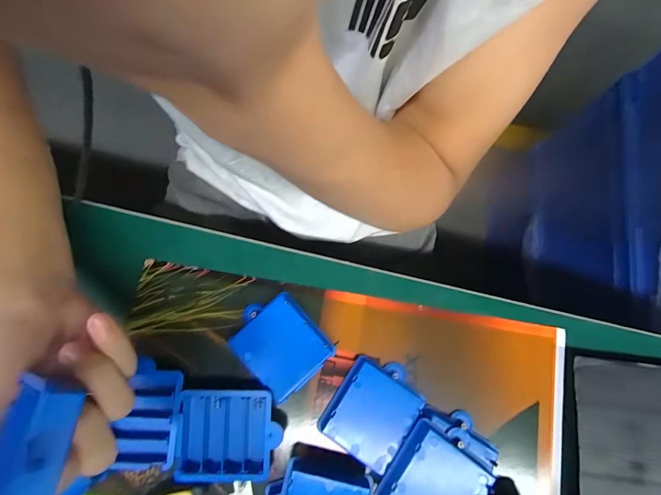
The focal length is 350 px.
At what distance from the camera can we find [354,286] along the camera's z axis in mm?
311

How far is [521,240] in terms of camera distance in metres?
0.900

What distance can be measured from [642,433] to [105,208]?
483 millimetres

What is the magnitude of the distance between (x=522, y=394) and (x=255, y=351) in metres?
0.229

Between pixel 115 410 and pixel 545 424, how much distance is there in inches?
12.51

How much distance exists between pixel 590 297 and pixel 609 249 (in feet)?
0.323

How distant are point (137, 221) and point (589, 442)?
0.418m

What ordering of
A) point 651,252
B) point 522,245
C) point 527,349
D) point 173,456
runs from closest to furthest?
point 173,456, point 527,349, point 651,252, point 522,245

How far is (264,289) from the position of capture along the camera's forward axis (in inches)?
12.19

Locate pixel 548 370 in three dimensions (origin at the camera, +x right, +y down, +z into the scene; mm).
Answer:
(185, 104, 296)

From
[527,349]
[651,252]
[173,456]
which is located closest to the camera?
[173,456]

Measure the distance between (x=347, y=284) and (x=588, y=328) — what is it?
209mm

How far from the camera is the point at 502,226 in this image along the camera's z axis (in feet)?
3.358

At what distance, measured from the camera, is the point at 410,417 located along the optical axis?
273 millimetres

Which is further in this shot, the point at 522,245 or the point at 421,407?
the point at 522,245

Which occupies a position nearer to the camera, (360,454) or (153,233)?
(360,454)

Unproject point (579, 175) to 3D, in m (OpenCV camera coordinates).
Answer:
(0.547, -0.159, 0.766)

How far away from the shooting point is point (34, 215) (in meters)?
0.268

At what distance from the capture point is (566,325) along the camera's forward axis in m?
0.301

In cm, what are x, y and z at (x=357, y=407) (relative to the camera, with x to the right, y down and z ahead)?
(2.1, 12.6, 27.5)

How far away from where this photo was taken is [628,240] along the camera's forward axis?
2.034ft

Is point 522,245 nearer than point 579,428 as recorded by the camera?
No

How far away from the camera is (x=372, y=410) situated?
0.275m
